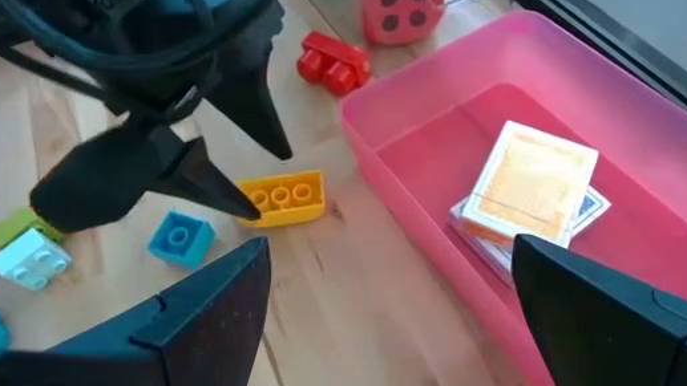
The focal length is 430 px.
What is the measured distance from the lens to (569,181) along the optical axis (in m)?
0.28

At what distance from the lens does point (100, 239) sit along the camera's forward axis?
34.1cm

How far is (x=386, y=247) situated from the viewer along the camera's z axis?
311 millimetres

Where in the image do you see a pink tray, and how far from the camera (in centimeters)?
(683, 190), 29.9 centimeters

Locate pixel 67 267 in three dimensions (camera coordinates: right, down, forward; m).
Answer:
(-0.206, 0.056, 0.329)

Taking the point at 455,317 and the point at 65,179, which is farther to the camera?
the point at 455,317

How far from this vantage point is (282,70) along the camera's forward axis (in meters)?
0.42

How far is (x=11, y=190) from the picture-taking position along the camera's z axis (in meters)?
0.38

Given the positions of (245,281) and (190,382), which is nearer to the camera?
(190,382)

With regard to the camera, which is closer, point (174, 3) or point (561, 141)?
point (174, 3)

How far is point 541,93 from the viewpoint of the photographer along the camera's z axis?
0.36 m

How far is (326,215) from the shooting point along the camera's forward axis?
0.33 meters

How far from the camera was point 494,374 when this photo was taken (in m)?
0.26

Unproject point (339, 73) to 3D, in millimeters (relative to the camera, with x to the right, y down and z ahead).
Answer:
(-3, -105, 378)

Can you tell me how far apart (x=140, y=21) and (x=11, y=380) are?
20.6cm

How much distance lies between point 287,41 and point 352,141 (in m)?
0.20

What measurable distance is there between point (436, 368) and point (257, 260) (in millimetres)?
209

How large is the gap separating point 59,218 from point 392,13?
30.7cm
